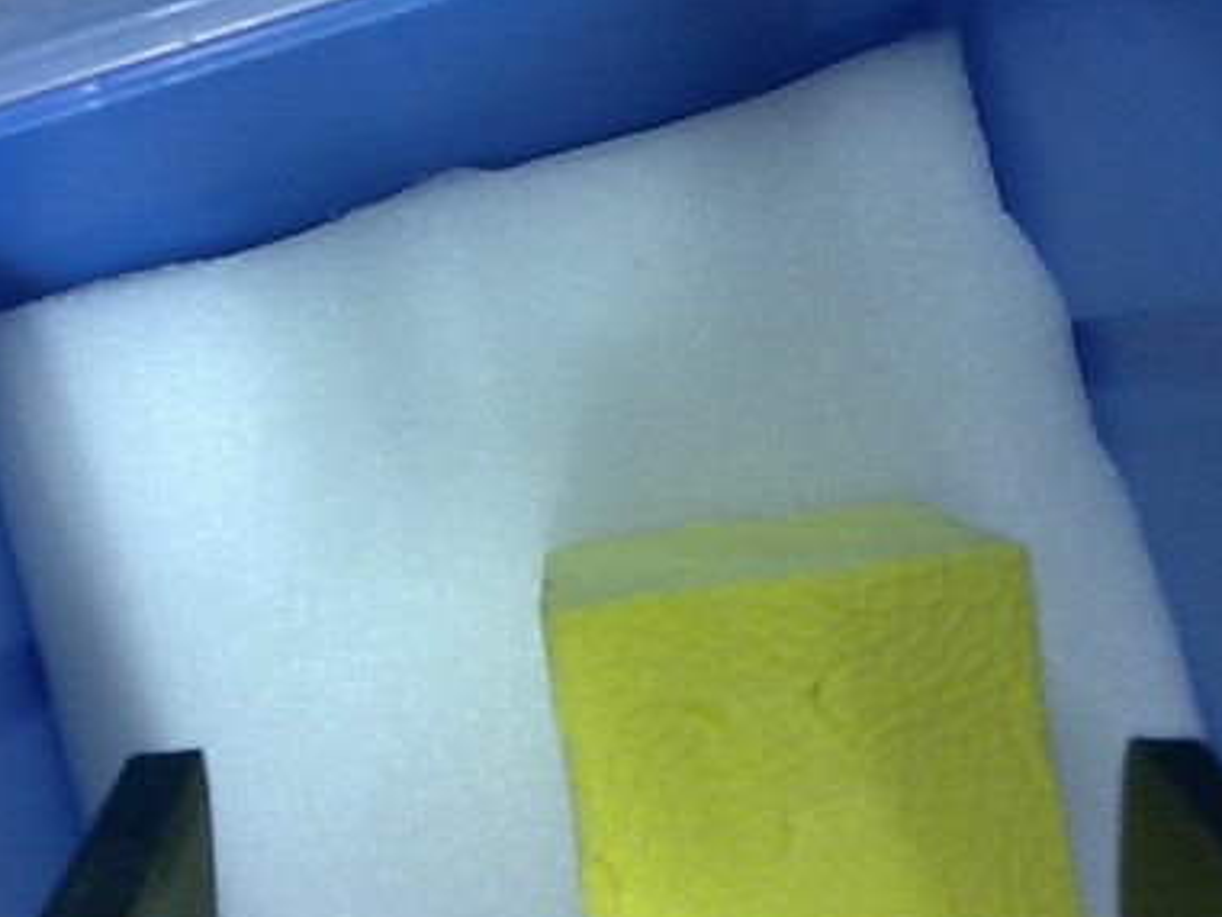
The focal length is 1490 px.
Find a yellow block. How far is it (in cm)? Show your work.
Pixel: (821, 822)
Edges: (578, 812), (1050, 750)
Size in pixels = √((1050 - 578)² + (812 - 750)²) = 476 px
Real size ≈ 5.5 cm
Distance = focal length × real size / size in pixels = 1490 × 5.5 / 476 = 17.2 cm
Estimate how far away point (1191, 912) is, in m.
0.12
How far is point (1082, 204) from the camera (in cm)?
21.5
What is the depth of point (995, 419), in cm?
23.7
